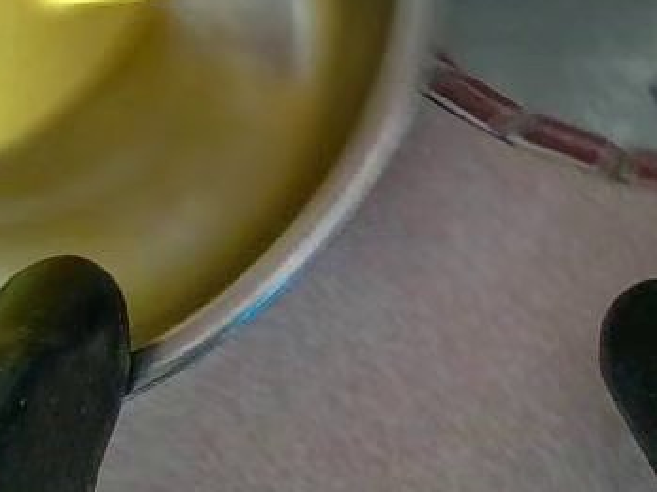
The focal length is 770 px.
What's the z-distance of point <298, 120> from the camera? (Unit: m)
0.141
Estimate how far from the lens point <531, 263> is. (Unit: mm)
135
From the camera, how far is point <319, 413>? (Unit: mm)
127
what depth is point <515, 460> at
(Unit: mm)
118
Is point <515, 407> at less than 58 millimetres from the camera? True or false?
false
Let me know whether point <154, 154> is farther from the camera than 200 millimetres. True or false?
false
